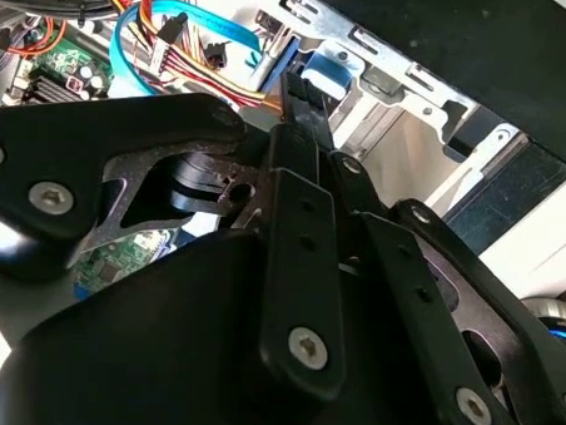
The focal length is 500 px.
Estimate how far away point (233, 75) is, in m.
0.330
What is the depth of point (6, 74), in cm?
37.0
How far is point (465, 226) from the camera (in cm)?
17.4
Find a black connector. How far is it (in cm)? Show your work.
Pixel: (172, 29)
Endpoints: (164, 40), (185, 13)
Size in pixels = sqrt((185 - 164)**2 + (40 - 13)**2) = 34 px
True size ~ 1.2 cm
Depth = focal length * true size / size in pixels = 500 * 1.2 / 34 = 17.6 cm
